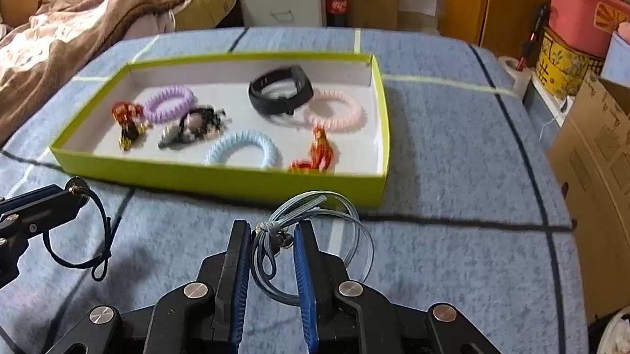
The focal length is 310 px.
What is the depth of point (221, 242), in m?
0.183
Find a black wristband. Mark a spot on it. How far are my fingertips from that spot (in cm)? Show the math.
Where the fingertips would meet: at (272, 238), depth ≈ 12.9 cm
Black wristband: at (264, 105), depth ≈ 24.8 cm
Ahead = object depth − fingertip depth = 24.8 − 12.9 = 11.9 cm
Right of the fingertips ≈ -0.5 cm
Down from the fingertips ≈ -7.6 cm
Total distance = √(ahead² + right² + down²) = √(11.9² + (-0.5)² + (-7.6)²) = 14.1 cm
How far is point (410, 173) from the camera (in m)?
0.199
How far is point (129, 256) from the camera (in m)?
0.179
